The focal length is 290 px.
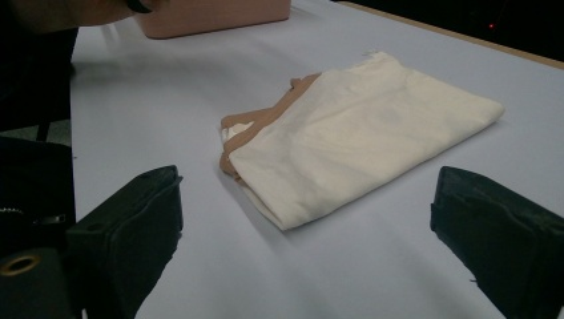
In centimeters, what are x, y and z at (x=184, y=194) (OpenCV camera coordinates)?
(-6.4, 2.3, 19.0)

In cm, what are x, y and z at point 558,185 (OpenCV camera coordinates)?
(18.1, 1.7, 18.8)

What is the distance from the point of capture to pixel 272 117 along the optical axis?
0.226 metres

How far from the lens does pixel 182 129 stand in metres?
0.247

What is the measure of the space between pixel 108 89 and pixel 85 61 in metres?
0.096

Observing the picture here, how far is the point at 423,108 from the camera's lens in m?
0.253

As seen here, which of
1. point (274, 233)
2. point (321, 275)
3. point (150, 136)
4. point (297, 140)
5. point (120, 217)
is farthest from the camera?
point (150, 136)

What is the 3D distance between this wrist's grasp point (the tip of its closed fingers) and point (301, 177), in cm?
6.6

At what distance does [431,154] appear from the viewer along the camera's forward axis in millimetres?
207

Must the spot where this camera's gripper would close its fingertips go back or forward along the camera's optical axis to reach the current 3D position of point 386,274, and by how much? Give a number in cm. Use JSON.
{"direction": "forward", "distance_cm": 3.2}

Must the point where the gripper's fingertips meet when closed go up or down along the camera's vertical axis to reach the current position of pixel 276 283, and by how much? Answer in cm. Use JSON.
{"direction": "down", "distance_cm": 5.5}

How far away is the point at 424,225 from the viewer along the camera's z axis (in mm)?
165

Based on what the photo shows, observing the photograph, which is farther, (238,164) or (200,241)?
(238,164)

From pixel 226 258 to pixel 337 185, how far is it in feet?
0.251

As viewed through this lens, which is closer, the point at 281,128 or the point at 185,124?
the point at 281,128

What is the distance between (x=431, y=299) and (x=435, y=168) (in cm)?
10.0

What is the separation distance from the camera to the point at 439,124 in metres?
0.231

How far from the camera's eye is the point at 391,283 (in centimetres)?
14.0

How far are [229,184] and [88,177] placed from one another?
0.333ft

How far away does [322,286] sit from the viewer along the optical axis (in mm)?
141

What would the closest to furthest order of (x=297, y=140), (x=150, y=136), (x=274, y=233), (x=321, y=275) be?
(x=321, y=275) < (x=274, y=233) < (x=297, y=140) < (x=150, y=136)

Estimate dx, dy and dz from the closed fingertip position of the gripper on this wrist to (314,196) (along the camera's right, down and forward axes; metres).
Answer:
(0.010, 0.015, 0.056)

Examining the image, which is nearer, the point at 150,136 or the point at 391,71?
the point at 150,136

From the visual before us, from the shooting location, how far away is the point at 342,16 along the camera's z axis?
0.521m

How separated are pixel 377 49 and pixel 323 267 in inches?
13.14

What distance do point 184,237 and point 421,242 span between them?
13.2cm

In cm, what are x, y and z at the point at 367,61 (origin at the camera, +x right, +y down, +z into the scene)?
(9.6, -10.8, 32.0)
